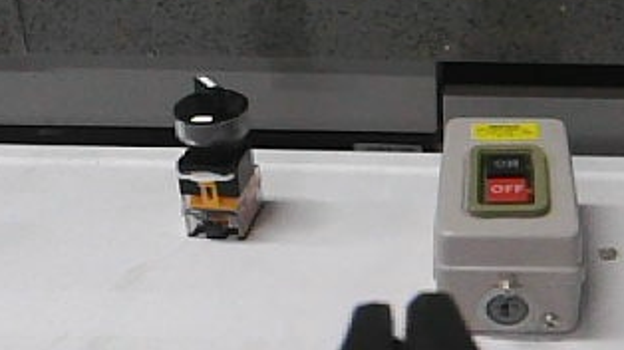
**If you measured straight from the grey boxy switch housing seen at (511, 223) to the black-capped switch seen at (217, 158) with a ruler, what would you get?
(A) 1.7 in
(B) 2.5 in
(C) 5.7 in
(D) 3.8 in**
C

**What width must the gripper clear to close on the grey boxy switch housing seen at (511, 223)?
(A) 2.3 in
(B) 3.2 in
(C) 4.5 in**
A

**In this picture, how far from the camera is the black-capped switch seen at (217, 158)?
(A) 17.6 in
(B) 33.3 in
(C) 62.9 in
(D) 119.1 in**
A

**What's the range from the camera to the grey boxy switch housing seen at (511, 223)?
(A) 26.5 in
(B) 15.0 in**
B

